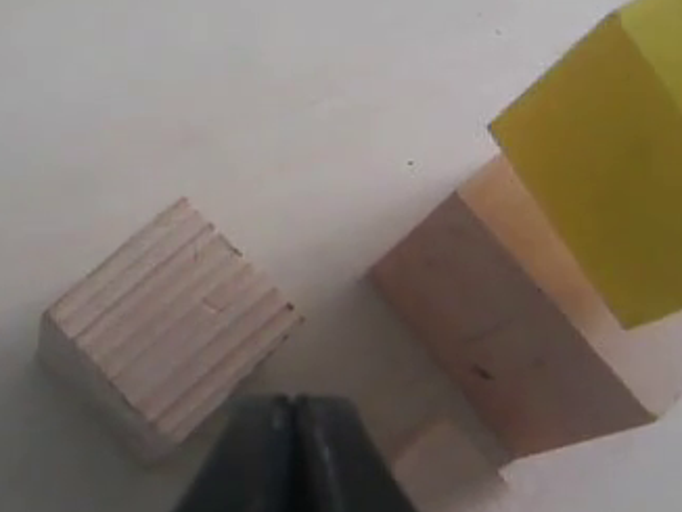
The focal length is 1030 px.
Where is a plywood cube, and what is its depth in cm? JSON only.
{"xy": [176, 318], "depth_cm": 26.9}
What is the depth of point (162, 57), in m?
0.35
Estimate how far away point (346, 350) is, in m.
0.33
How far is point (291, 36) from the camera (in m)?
0.37
